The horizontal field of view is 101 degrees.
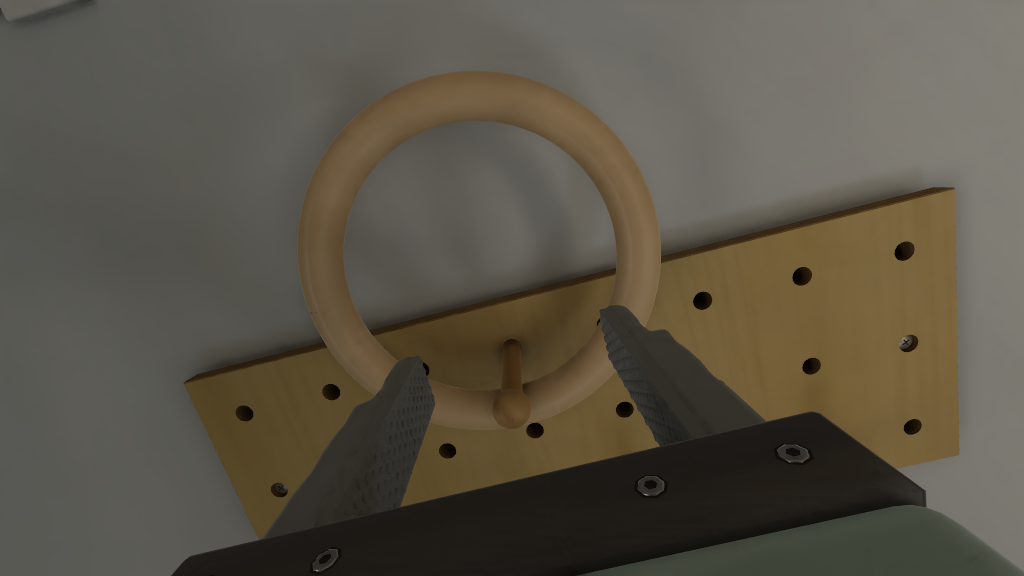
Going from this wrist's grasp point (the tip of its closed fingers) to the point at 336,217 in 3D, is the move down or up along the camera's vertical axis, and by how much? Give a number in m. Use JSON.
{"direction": "up", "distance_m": 0.074}

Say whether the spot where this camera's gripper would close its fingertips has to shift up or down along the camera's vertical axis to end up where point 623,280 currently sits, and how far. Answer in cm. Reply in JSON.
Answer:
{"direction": "up", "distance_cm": 3.5}

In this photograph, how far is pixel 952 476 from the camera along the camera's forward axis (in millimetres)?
419

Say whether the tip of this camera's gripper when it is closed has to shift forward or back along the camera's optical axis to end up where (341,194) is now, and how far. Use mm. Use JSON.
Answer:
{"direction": "forward", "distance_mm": 76}

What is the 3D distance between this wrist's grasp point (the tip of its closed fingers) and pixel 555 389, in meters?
0.12

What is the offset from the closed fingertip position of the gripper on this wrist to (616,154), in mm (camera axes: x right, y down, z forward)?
(60, -108, 68)

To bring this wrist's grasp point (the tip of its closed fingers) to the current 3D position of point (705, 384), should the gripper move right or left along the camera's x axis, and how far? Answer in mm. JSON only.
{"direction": "right", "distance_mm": 45}

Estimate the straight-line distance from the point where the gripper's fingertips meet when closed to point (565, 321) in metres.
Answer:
0.17

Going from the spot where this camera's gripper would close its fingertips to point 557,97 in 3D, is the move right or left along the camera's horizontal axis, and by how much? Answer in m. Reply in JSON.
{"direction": "right", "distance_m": 0.025}

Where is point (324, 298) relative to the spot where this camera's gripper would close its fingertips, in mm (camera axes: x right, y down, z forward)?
(-121, -23, 89)

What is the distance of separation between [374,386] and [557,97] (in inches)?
8.50

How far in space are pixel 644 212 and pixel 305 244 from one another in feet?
0.69

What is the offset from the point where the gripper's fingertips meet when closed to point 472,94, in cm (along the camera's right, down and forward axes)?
(-2.4, -14.0, 6.0)

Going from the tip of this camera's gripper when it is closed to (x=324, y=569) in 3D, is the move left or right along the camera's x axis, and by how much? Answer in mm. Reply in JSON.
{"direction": "left", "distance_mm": 29}

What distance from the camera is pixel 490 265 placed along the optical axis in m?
0.37

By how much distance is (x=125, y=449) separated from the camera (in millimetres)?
413

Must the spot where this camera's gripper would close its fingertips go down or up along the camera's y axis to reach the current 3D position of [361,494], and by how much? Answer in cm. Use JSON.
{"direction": "down", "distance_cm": 2.2}

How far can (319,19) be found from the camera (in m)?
0.33

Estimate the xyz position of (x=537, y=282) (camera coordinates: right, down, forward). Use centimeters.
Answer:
(2.2, -0.5, 37.4)

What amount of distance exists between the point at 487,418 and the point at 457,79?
0.21 meters
